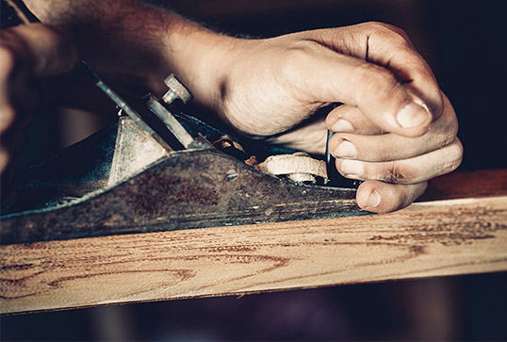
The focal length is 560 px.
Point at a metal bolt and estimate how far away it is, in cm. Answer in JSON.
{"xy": [175, 90], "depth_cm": 24.6}
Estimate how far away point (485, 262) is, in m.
0.250
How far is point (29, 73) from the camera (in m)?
0.208
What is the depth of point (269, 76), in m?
0.263
